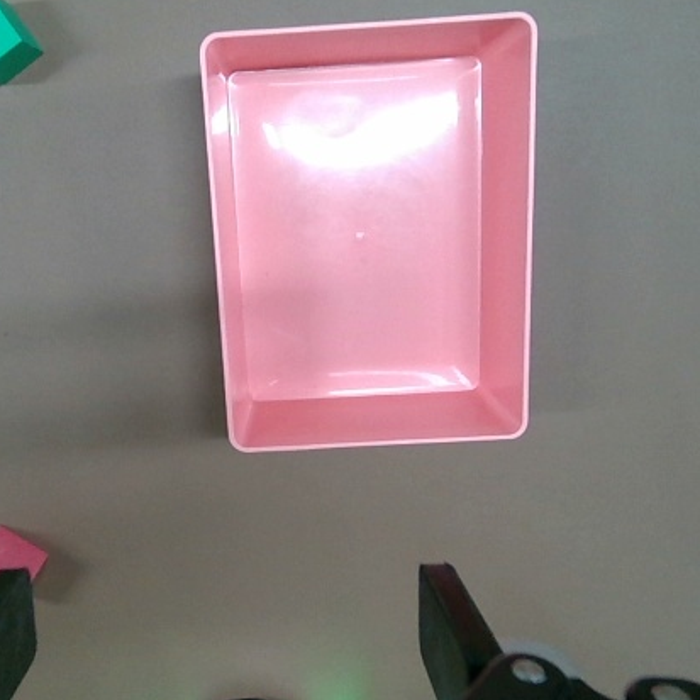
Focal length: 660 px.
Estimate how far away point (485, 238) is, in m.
0.58
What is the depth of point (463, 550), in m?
0.66
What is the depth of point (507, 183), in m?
0.52
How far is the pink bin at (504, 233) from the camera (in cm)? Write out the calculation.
Real size ≈ 31.9 cm
Opposite edges: (367, 26), (394, 442)
Size in pixels = √((394 − 367)² + (442 − 26)²) = 417 px
Depth = focal length × real size ÷ size in pixels = 660 × 31.9 ÷ 417 = 50.5 cm
